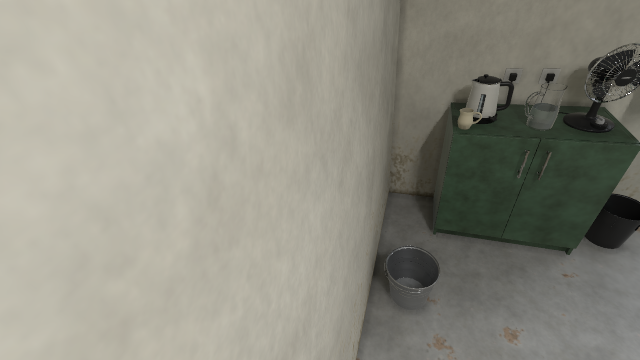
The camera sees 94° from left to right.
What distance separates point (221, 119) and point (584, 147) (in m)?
1.799

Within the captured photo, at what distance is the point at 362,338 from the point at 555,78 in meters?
1.765

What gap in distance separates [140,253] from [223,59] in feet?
0.532

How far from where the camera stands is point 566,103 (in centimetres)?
171.5

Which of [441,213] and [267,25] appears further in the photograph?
[441,213]

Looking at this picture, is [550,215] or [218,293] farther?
[550,215]

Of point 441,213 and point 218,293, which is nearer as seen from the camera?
point 218,293

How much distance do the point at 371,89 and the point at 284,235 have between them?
746 mm

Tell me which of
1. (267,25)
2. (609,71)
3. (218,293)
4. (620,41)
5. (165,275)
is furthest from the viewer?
(620,41)

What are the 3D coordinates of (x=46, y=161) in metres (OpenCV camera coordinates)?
(-0.125, -0.008, 0.136)

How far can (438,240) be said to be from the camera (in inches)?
80.13

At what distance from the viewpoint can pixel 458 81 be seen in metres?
1.814

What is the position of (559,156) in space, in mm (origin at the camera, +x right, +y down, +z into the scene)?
(1199, -118, 1493)

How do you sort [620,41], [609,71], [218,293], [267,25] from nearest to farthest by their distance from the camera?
[218,293], [267,25], [609,71], [620,41]

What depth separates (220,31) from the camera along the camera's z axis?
24.2cm

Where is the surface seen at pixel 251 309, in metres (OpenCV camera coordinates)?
(-0.080, 0.150, 0.347)

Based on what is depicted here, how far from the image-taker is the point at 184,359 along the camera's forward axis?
24.3cm

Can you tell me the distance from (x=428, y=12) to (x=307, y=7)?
1546 mm

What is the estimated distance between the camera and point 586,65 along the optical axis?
1.582 m

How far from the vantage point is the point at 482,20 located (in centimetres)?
159.8

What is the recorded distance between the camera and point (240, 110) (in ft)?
0.922

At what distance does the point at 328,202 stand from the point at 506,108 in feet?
5.368

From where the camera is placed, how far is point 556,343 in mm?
1466
